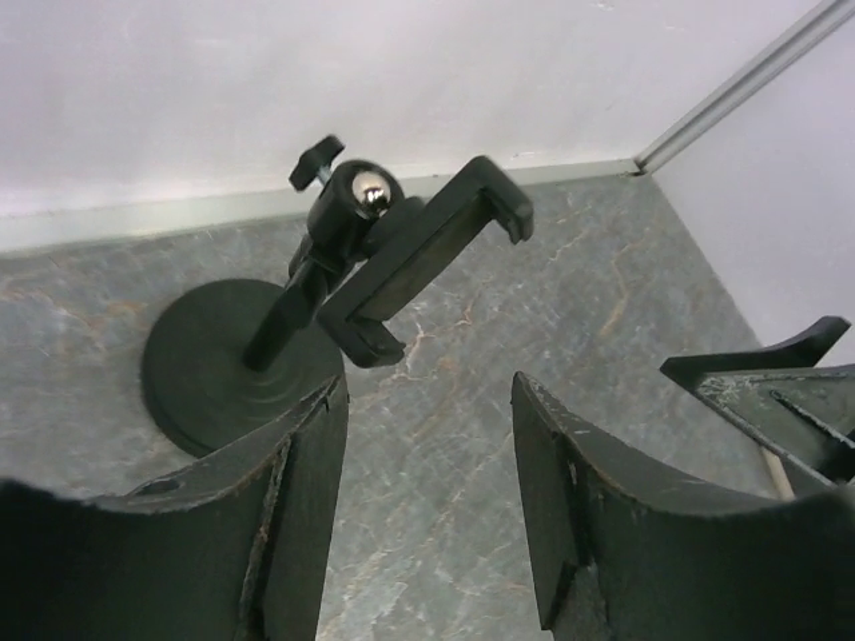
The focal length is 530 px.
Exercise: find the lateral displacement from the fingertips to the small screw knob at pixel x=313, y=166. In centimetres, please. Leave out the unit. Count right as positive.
-4.1

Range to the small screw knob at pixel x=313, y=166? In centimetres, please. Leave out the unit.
18.1

